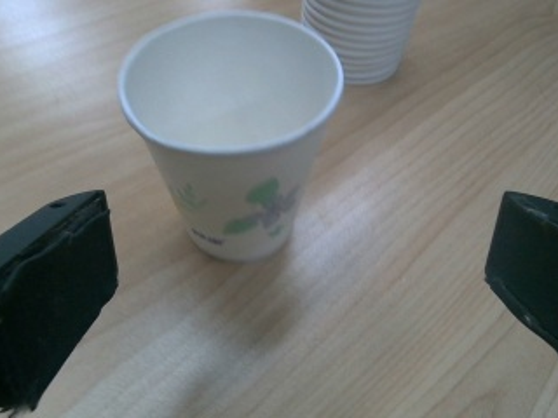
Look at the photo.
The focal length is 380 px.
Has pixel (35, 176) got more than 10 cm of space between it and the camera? Yes
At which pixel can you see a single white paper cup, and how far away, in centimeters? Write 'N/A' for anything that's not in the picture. (231, 131), 17.5 cm
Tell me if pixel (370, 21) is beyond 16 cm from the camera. Yes
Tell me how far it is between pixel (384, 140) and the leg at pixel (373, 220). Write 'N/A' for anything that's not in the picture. N/A
